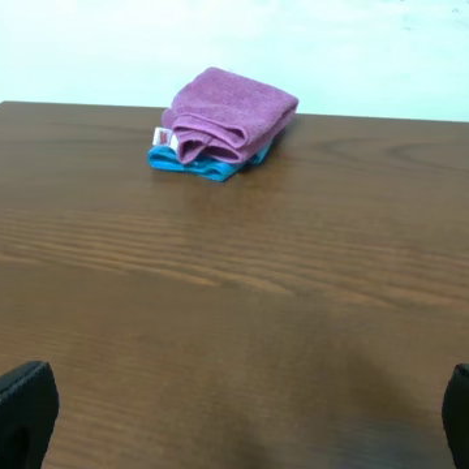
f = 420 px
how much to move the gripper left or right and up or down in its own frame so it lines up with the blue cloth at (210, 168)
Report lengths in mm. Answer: Aligning the claw with the blue cloth at (210, 168) in the gripper's own frame takes 40mm left and 66mm down.
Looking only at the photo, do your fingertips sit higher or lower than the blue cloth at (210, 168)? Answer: The fingertips are lower in the photo.
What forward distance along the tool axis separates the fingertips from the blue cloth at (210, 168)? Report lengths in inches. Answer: 14.8in forward.
